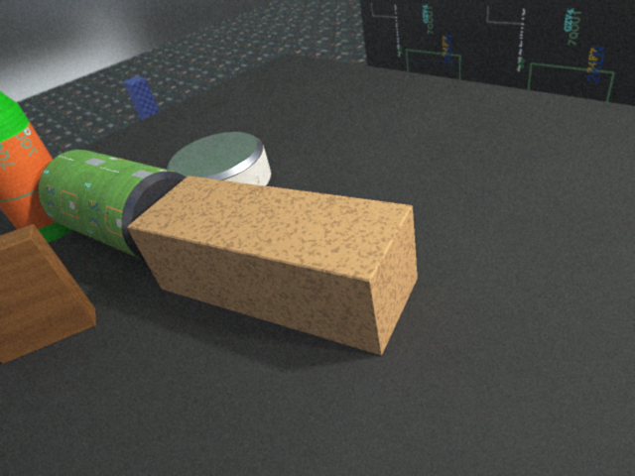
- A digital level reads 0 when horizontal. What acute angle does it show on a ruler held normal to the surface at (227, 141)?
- 90°
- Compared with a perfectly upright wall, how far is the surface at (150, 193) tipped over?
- 1°
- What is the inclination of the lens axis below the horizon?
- 38°
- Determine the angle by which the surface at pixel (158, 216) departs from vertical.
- 90°
